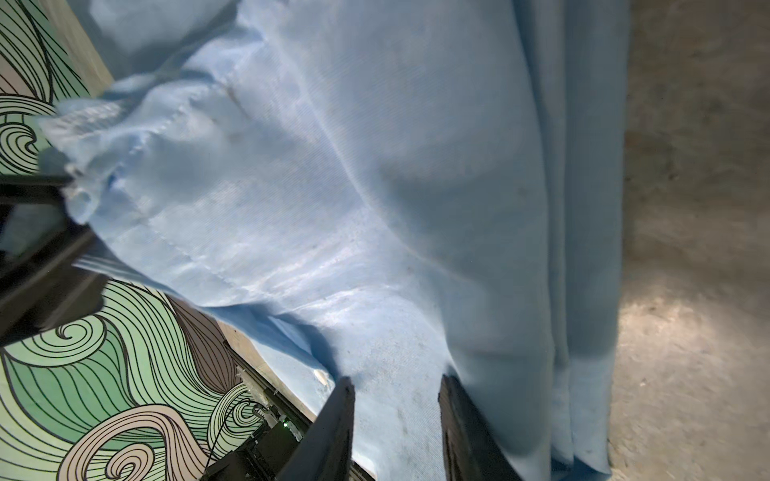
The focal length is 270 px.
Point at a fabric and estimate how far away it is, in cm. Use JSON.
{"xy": [354, 174], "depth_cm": 6.3}
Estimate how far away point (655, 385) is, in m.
0.087
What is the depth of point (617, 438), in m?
0.103
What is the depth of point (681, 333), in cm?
7.6
